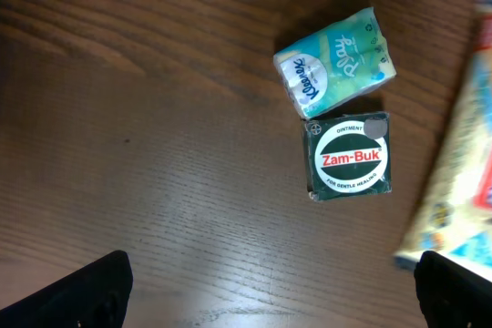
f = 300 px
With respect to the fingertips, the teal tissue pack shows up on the right side of the frame.
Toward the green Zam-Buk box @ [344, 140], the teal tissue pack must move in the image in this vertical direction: down.
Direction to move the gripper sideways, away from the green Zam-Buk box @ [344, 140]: left.
